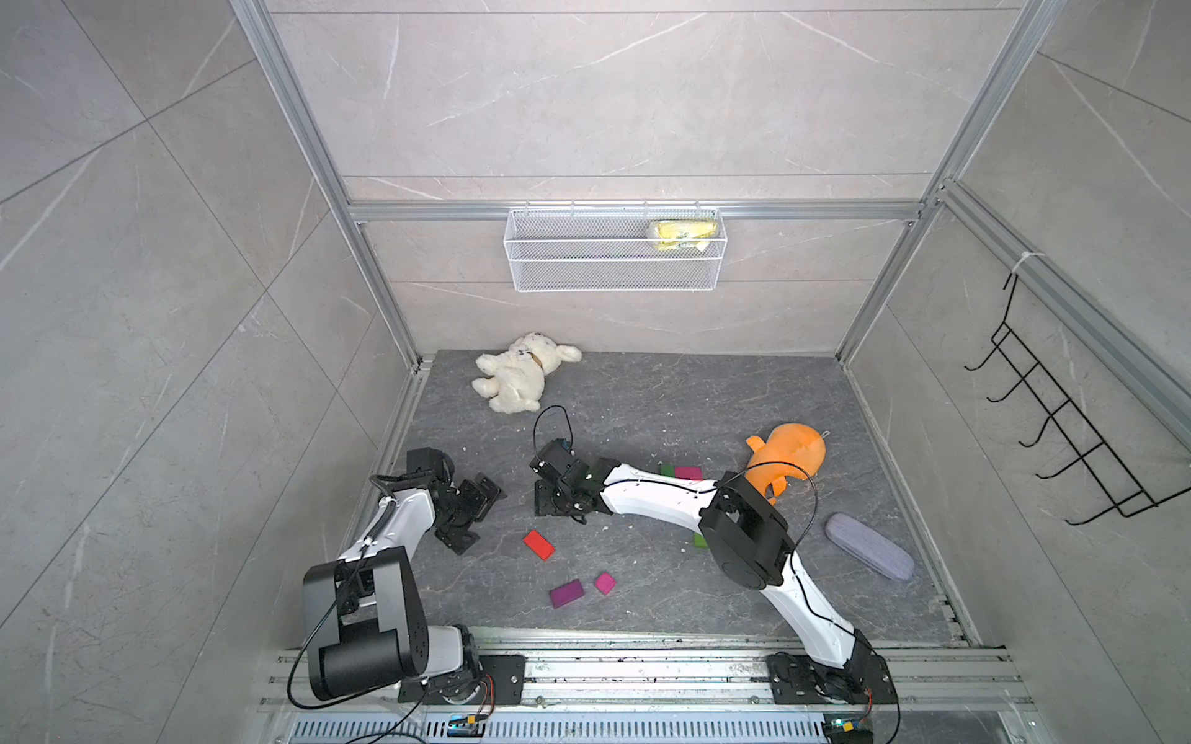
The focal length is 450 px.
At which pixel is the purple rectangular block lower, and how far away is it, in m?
(566, 593), 0.843 m
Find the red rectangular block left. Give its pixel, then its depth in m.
(544, 549), 0.896 m
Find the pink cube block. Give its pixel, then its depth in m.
(605, 583), 0.851 m
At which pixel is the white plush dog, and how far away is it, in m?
(513, 380), 1.046 m
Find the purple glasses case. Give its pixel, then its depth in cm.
(856, 537), 87.6 cm
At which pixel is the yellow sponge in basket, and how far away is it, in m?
(675, 234), 0.864 m
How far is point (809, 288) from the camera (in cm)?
110.7
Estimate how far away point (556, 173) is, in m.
0.895
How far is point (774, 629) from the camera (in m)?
0.806
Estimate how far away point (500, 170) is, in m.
0.890
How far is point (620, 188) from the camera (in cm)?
91.3
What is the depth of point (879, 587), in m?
0.850
